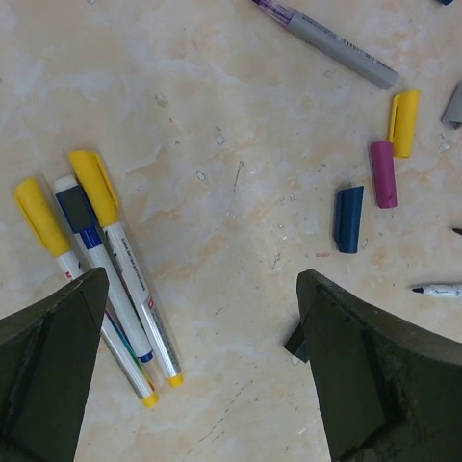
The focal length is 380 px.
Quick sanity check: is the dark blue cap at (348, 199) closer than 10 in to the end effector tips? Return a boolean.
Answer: True
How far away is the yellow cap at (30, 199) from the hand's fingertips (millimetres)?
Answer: 102 mm
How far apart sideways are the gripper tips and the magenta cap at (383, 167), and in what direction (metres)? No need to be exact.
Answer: 0.11 m right
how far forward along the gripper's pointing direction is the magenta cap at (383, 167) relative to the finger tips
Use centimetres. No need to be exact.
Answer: 10 cm
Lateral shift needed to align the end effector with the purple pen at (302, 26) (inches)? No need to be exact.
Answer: 2 in right
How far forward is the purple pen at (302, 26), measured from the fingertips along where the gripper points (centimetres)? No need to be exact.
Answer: 15 cm
